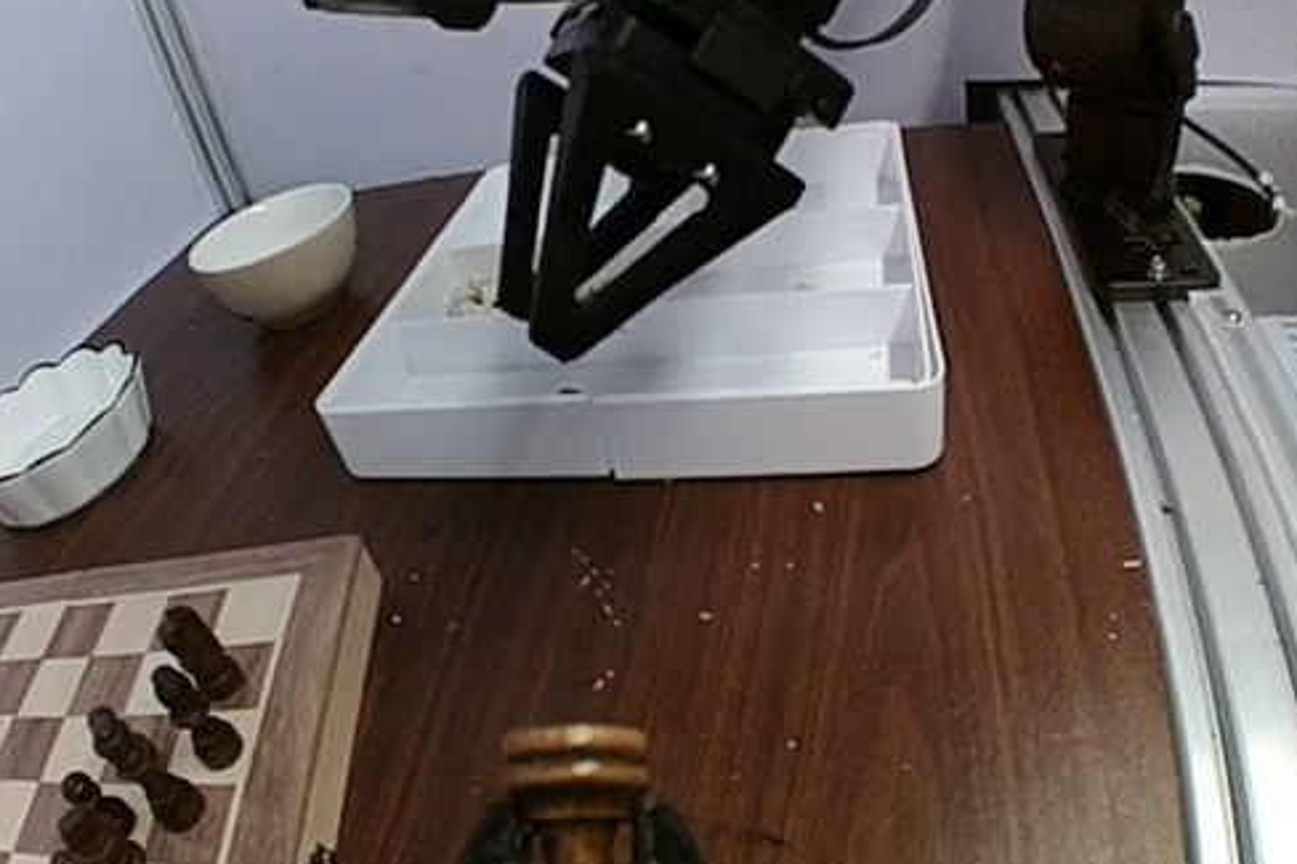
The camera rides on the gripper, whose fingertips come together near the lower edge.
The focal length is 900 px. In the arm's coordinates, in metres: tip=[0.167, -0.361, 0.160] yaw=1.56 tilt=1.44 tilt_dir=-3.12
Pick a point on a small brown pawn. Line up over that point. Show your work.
Small brown pawn: pixel (187, 636)
Spot straight below the gripper: (583, 841)
Gap right in the image ≈ -0.159 m
Gap up in the image ≈ 0.133 m
Image right, in the arm's axes = (cos(yaw), sin(yaw)) = (cos(1.56), sin(1.56)) = (0.011, 1.000)
Image up, in the arm's axes = (-sin(yaw), cos(yaw)) = (-1.000, 0.011)
Move = gap right * image right + gap up * image up = -0.159 * (0.011, 1.000) + 0.133 * (-1.000, 0.011) = (-0.135, -0.158) m
New position = tip + move = (0.167, -0.361) + (-0.135, -0.158) = (0.032, -0.519) m
Length of the move = sqrt((-0.135)^2 + (-0.158)^2) = 0.208 m
Lined up already (within 0.02 m)? 0.208 >= 0.02, so no
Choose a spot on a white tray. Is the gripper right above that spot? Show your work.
White tray: pixel (801, 325)
Spot straight below the gripper: (583, 841)
Gap right in the image ≈ 0.072 m
Gap up in the image ≈ 0.304 m
Image right, in the arm's axes = (cos(yaw), sin(yaw)) = (cos(1.56), sin(1.56)) = (0.011, 1.000)
Image up, in the arm's axes = (-sin(yaw), cos(yaw)) = (-1.000, 0.011)
Move = gap right * image right + gap up * image up = 0.072 * (0.011, 1.000) + 0.304 * (-1.000, 0.011) = (-0.303, 0.075) m
New position = tip + move = (0.167, -0.361) + (-0.303, 0.075) = (-0.136, -0.286) m
Length of the move = sqrt((-0.303)^2 + 0.075^2) = 0.312 m
Lined up (within 0.02 m)? 0.312 >= 0.02, so no
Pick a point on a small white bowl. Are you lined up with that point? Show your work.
Small white bowl: pixel (57, 471)
Spot straight below the gripper: (583, 841)
Gap right in the image ≈ -0.319 m
Gap up in the image ≈ 0.282 m
Image right, in the arm's axes = (cos(yaw), sin(yaw)) = (cos(1.56), sin(1.56)) = (0.011, 1.000)
Image up, in the arm's axes = (-sin(yaw), cos(yaw)) = (-1.000, 0.011)
Move = gap right * image right + gap up * image up = -0.319 * (0.011, 1.000) + 0.282 * (-1.000, 0.011) = (-0.286, -0.316) m
New position = tip + move = (0.167, -0.361) + (-0.286, -0.316) = (-0.119, -0.677) m
Length of the move = sqrt((-0.286)^2 + (-0.316)^2) = 0.426 m
Lined up (within 0.02 m)? 0.426 >= 0.02, so no
